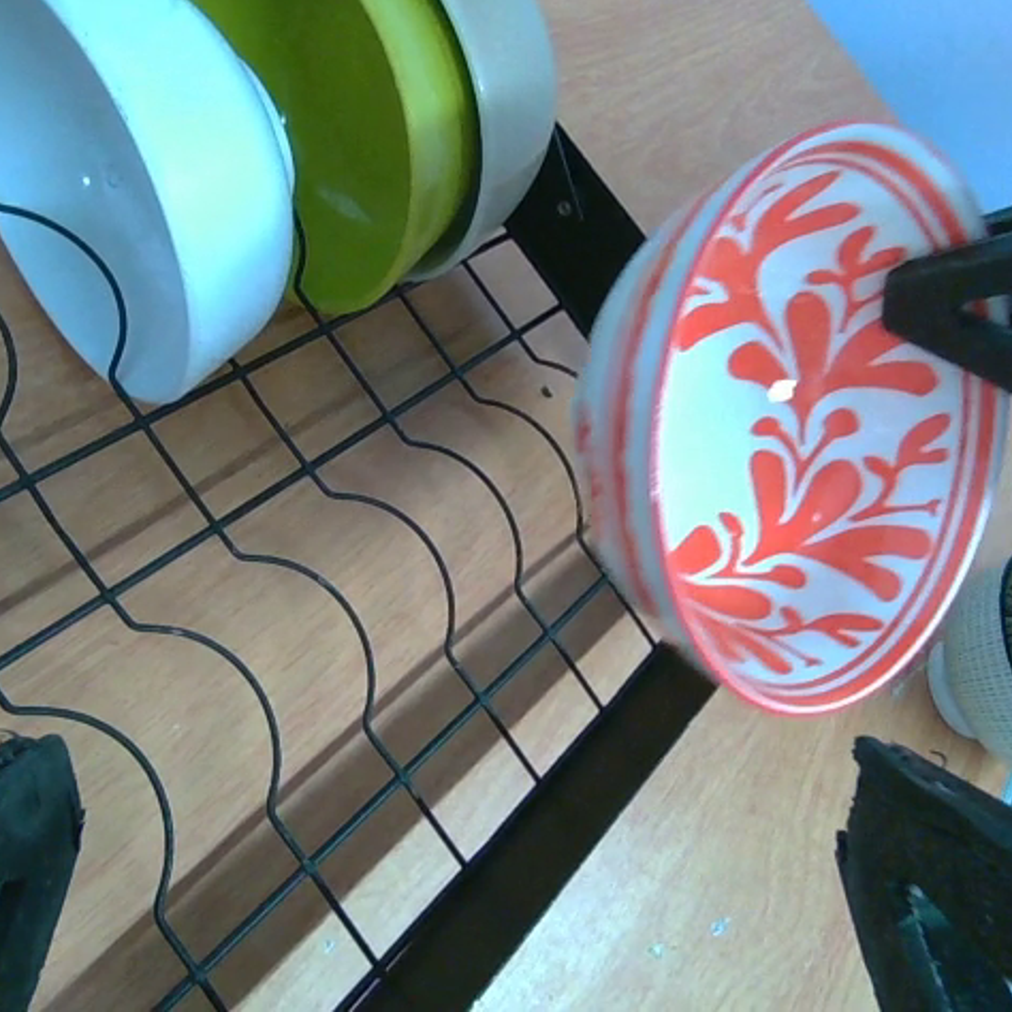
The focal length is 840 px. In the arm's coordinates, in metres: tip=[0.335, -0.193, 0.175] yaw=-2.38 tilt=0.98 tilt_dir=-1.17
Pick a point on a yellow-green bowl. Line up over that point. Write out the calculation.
Yellow-green bowl: pixel (361, 71)
Where the gripper would land: (181, 840)
Error right in the image ≈ 0.001 m
Error up in the image ≈ 0.183 m
Image right, in the arm's axes = (cos(yaw), sin(yaw)) = (cos(-2.38), sin(-2.38)) = (-0.724, -0.690)
Image up, in the arm's axes = (-sin(yaw), cos(yaw)) = (0.690, -0.724)
Move = error right × image right + error up × image up = 0.001 × (-0.724, -0.690) + 0.183 × (0.690, -0.724) = (0.126, -0.133) m
New position = tip + move = (0.335, -0.193) + (0.126, -0.133) = (0.461, -0.326) m
Length of the move = √(0.126² + (-0.133)²) = 0.183 m
Lined up already (within 0.02 m)? 0.183 ≥ 0.02, so no
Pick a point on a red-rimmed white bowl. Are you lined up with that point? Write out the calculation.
Red-rimmed white bowl: pixel (793, 462)
Where the gripper would land: (181, 840)
Error right in the image ≈ 0.114 m
Error up in the image ≈ 0.086 m
Image right, in the arm's axes = (cos(yaw), sin(yaw)) = (cos(-2.38), sin(-2.38)) = (-0.724, -0.690)
Image up, in the arm's axes = (-sin(yaw), cos(yaw)) = (0.690, -0.724)
Move = error right × image right + error up × image up = 0.114 × (-0.724, -0.690) + 0.086 × (0.690, -0.724) = (-0.023, -0.141) m
New position = tip + move = (0.335, -0.193) + (-0.023, -0.141) = (0.312, -0.334) m
Length of the move = √((-0.023)² + (-0.141)²) = 0.143 m
Lined up (within 0.02 m)? 0.143 ≥ 0.02, so no
